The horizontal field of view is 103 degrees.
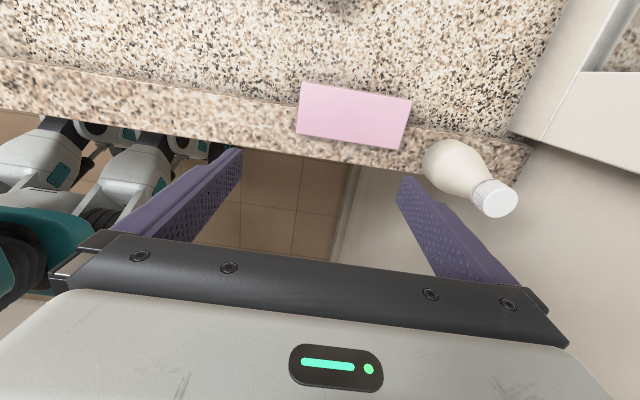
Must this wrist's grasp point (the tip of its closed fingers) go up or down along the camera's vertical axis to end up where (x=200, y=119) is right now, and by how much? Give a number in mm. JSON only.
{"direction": "up", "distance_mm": 64}

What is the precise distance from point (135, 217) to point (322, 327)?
0.088 meters

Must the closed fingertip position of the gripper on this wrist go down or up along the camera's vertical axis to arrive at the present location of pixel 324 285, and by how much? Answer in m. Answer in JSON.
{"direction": "down", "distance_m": 0.043}

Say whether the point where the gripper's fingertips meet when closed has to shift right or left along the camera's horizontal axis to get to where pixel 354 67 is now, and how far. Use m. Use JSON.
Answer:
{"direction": "right", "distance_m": 0.033}

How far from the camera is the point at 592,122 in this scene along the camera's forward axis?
196 millimetres

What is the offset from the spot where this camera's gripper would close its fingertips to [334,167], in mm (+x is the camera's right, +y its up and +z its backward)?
(70, 141, -1048)

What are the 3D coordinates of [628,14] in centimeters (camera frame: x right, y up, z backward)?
(23.2, 14.0, -19.1)

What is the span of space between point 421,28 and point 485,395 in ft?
0.938

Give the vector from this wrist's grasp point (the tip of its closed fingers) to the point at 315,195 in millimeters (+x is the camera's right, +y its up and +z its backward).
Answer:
(-25, 4, -1119)

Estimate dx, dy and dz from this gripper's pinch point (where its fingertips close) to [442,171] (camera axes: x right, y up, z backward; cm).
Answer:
(11.5, 0.8, -3.5)

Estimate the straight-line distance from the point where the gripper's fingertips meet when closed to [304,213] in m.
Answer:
1.176

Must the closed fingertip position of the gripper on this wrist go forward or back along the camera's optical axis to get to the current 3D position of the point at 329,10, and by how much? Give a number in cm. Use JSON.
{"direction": "forward", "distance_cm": 2.9}

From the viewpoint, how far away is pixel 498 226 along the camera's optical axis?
12.07 inches

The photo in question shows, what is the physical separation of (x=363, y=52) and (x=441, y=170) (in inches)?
5.48

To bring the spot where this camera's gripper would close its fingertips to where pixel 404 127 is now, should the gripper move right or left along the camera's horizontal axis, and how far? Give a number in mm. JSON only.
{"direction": "right", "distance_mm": 84}

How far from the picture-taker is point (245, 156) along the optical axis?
4.055 feet

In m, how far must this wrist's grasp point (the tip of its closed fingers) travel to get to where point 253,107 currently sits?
0.114

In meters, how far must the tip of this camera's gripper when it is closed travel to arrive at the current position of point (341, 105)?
0.086

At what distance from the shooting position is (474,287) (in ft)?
0.263

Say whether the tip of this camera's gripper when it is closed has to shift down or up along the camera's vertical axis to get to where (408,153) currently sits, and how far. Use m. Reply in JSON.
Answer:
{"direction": "up", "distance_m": 0.031}
